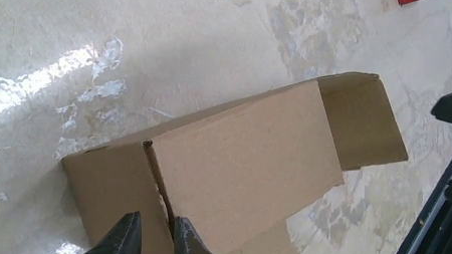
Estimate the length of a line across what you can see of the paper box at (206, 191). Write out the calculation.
True size ~ 20.3 cm
Opposite edges: (86, 232), (397, 128)
Size in pixels = sqrt((397 - 86)**2 + (232 - 128)**2) = 328 px
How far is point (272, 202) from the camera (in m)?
0.177
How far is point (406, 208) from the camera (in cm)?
44.2
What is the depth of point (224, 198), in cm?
16.2
